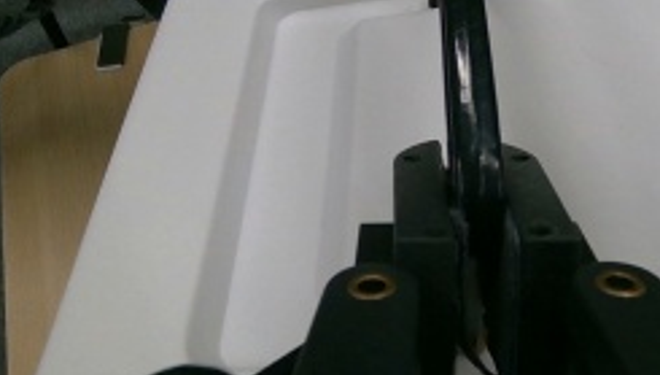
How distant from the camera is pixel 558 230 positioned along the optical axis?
2.86 inches

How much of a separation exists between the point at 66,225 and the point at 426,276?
38.4 centimetres

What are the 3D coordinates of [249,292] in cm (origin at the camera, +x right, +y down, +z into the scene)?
(-2.2, 2.9, 17.2)

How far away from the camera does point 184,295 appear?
0.533ft

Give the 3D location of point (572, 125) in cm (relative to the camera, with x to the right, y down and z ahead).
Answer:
(7.2, -1.8, 16.4)

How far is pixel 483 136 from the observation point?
81 mm

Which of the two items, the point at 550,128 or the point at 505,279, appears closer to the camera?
the point at 505,279

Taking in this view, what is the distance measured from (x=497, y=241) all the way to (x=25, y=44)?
66.18 inches

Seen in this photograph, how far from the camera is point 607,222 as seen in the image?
0.464ft

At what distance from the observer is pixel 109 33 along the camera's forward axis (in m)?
0.51

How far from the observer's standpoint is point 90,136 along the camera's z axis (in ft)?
1.48

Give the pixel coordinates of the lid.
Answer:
(653, 95)

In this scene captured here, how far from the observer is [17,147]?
17.91 inches

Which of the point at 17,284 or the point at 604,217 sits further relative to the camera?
the point at 17,284

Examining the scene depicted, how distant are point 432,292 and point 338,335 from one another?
1.8 cm

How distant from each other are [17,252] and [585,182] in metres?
0.37

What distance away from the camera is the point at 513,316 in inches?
3.01

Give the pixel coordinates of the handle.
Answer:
(464, 95)

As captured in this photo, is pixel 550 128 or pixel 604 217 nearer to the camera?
pixel 604 217
